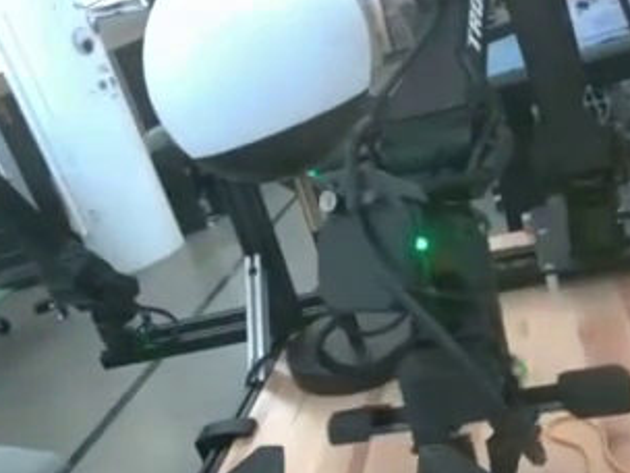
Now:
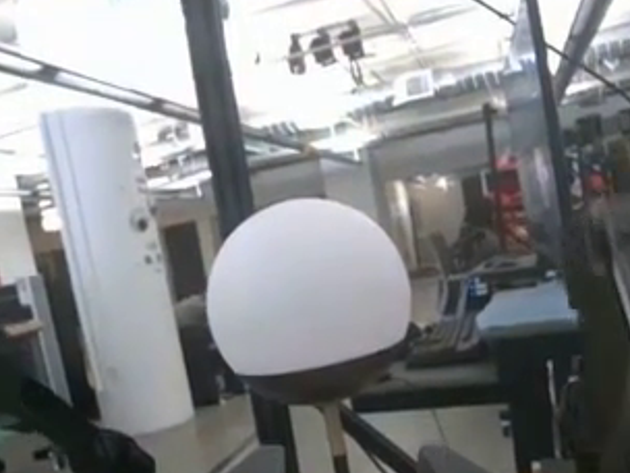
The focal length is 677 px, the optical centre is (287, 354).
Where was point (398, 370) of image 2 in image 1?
[378, 149]
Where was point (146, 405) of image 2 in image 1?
[133, 242]
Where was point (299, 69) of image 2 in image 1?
out of view
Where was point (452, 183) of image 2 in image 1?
out of view
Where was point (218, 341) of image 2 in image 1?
[168, 126]
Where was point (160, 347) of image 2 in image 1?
[136, 179]
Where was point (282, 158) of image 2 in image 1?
out of view
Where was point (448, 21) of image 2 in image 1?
out of view
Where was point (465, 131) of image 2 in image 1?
out of view
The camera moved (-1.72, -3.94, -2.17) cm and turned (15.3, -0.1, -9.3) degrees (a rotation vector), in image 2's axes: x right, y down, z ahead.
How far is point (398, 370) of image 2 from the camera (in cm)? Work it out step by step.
Same point in image 1: (378, 149)
Lens distortion: small
With the camera's turn undone = (378, 149) rotated by (-15.3, 0.1, 9.3) degrees = (392, 351)
Disparity in y = 351 - 370 = -19 px
Pixels from centre = 351 - 354 = -3 px
Depth = (focal length · move down - pixels from centre · move ahead) / disparity = (677 · (-3.94) - (-3) · (-2.17)) / (-19) = (-2667.38 - 6.51) / (-19) = -2673.89 / (-19) = 140.7 cm
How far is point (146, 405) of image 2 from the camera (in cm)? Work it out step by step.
Same point in image 1: (133, 242)
Lens distortion: small
With the camera's turn undone = (133, 242) rotated by (-15.3, 0.1, 9.3) degrees = (141, 400)
Disparity in x = 141 - 146 = -5 px, too small to triangulate
Estimated depth ≈ 444.3 cm
